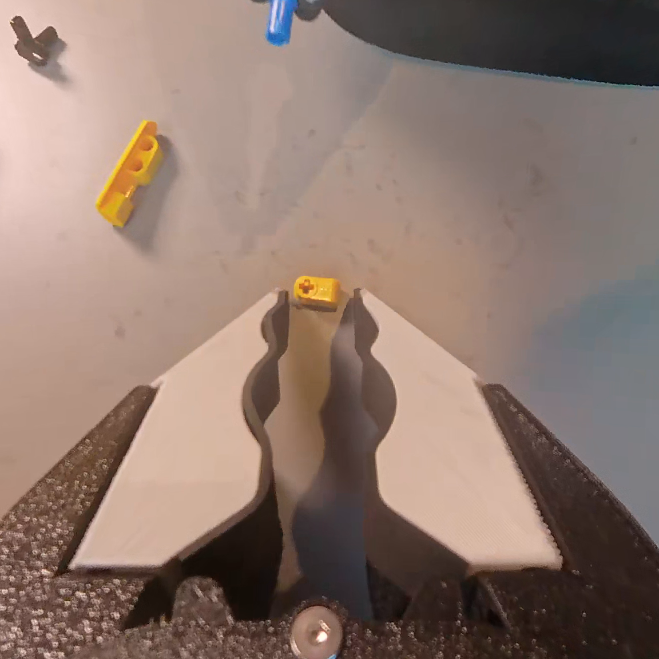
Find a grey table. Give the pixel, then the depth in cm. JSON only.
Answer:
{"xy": [523, 210], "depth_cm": 17.0}

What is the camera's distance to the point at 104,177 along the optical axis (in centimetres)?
16.2

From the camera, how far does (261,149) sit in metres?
0.17

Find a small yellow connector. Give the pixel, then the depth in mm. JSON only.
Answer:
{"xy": [317, 291], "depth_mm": 149}

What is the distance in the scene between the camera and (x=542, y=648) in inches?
2.10

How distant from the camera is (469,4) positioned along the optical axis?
16.6 cm

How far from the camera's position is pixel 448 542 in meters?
0.07

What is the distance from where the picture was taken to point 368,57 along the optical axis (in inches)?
7.07

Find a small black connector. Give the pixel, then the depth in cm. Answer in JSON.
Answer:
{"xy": [32, 44], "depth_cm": 16.3}

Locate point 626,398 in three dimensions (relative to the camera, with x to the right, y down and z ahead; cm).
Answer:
(10.1, 2.4, 15.6)

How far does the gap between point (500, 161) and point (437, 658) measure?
167mm

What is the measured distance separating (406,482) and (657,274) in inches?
5.85

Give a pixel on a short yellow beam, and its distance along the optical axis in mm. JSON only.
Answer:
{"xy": [131, 173], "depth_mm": 154}

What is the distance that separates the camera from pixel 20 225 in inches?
6.13

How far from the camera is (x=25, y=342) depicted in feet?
0.48

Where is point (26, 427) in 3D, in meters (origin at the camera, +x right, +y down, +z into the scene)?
(-0.094, 0.030, 0.142)
